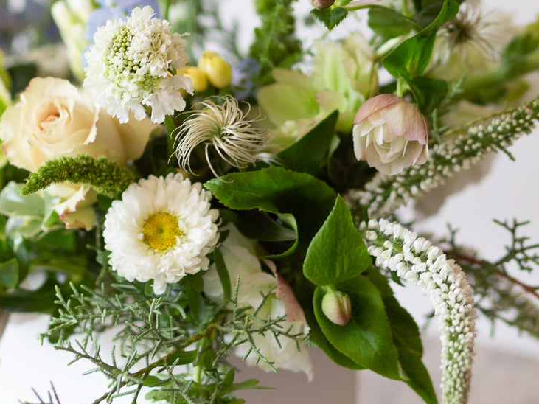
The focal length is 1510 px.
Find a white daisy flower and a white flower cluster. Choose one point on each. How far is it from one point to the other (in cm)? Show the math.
White daisy flower: at (161, 231), depth ~ 55.7 cm
White flower cluster: at (445, 307), depth ~ 52.8 cm
Offset in the image plane ~ 10.2 cm
Depth offset = 55.7 - 52.8 = 2.9 cm
Distance = sqrt(offset in the image plane**2 + depth offset**2) = sqrt(10.2**2 + 2.9**2) = 10.6 cm
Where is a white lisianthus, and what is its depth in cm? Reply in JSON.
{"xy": [262, 304], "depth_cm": 56.4}
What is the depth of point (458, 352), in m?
0.527
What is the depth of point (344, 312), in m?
0.545
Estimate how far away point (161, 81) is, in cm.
53.2
